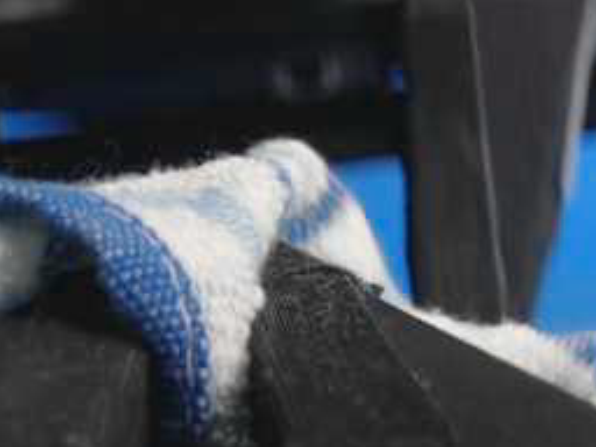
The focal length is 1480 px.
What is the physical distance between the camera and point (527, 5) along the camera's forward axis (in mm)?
184

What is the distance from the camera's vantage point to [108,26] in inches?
7.76

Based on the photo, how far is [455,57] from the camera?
18.2cm

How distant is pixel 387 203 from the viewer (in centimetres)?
53.6

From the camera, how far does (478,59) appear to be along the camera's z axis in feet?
0.597

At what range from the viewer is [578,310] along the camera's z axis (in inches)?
5.57

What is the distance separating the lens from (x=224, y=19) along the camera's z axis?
0.646 feet

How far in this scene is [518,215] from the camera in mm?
180

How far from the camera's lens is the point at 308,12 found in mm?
197
